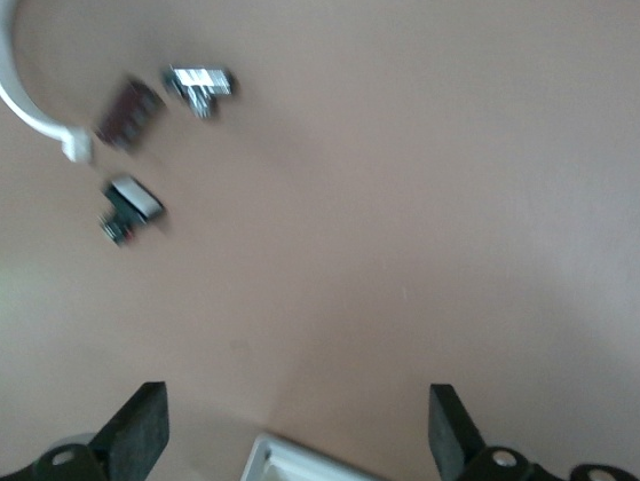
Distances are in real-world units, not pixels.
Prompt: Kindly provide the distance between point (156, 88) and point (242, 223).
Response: 6 inches

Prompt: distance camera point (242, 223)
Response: 17 inches

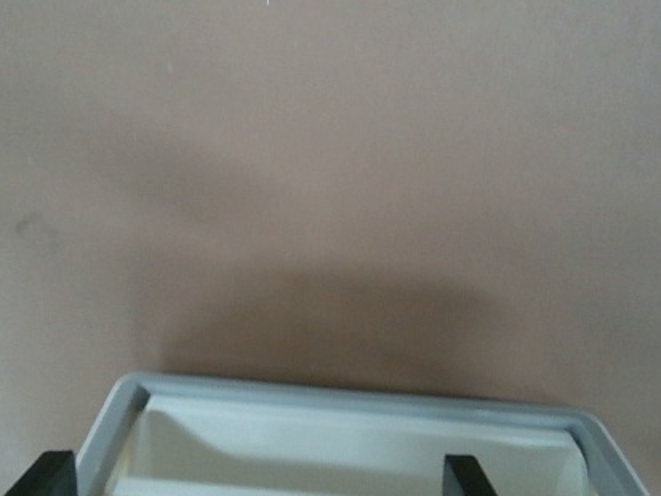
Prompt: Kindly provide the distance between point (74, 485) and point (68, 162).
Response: 9 inches

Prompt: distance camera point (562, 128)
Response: 12 inches

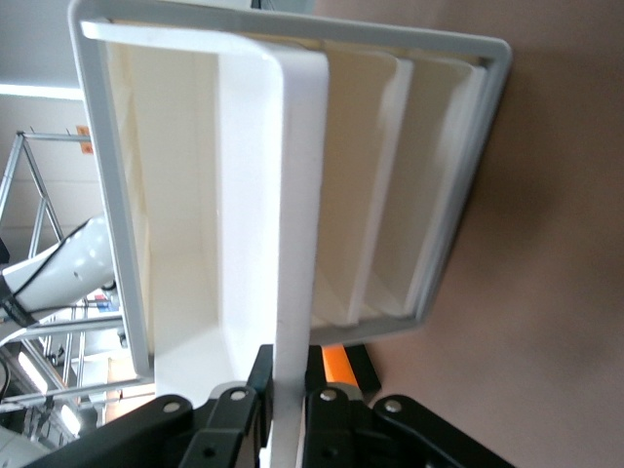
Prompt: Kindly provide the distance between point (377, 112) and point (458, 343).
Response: 9 inches

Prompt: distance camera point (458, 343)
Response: 14 inches

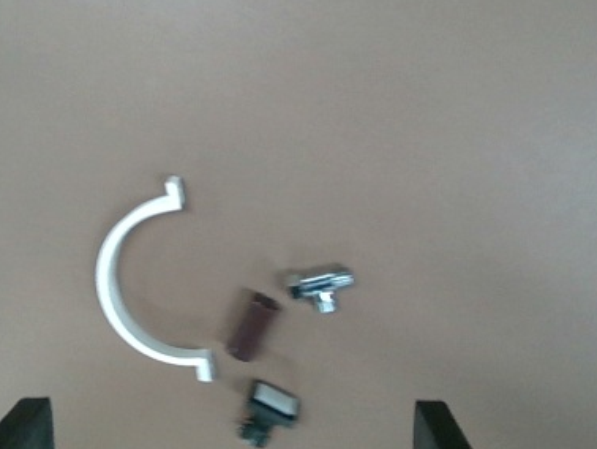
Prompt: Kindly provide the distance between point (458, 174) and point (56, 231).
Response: 15 inches

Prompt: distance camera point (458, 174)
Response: 22 inches

